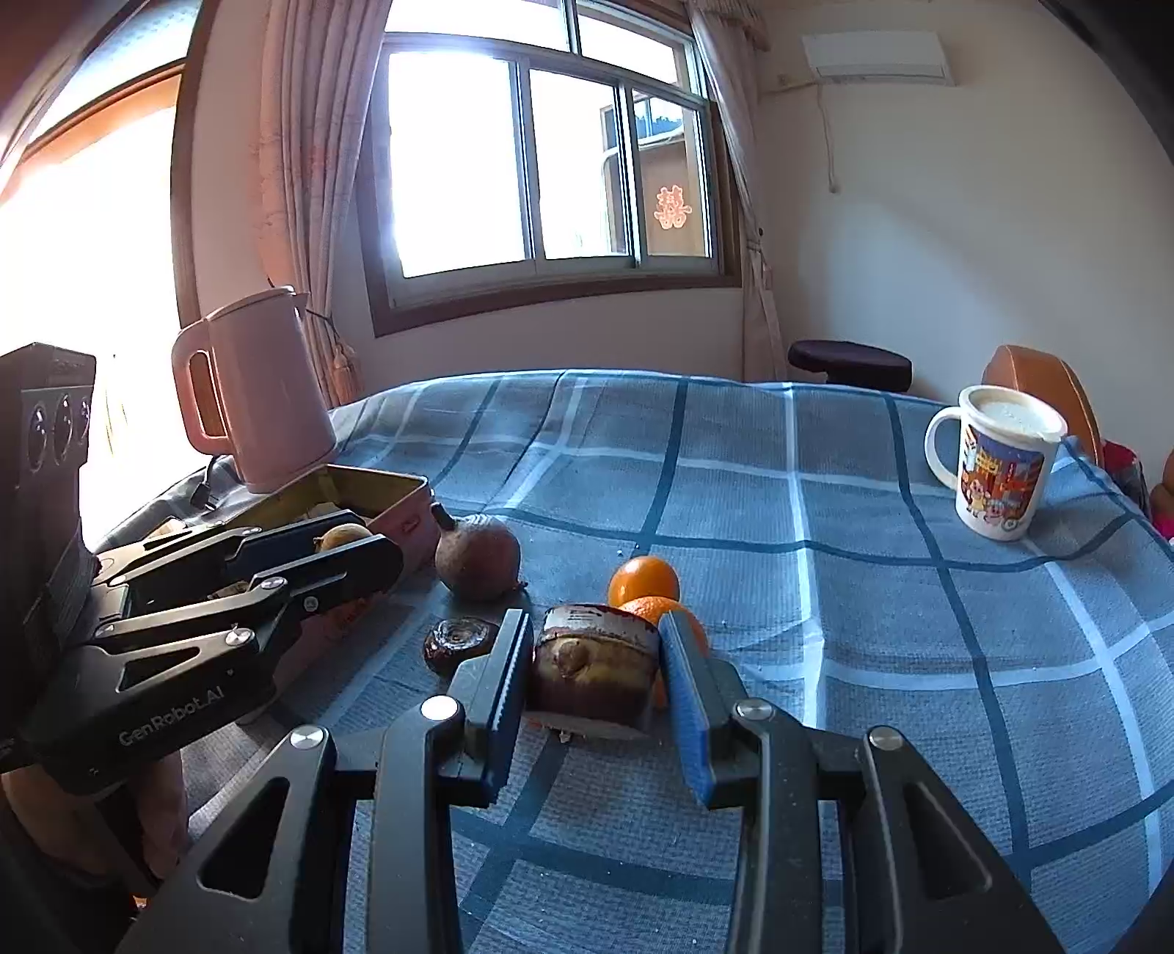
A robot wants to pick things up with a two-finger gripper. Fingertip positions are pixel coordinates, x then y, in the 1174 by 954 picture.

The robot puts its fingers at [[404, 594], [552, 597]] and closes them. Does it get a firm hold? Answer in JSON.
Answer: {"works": false, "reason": "slips"}

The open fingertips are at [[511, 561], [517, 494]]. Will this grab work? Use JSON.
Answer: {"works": false, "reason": "slips"}

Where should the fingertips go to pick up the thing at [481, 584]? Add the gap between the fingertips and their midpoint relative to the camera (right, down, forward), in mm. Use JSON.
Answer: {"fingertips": [[409, 556], [553, 549]], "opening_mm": 86, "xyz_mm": [-64, 27, 247]}

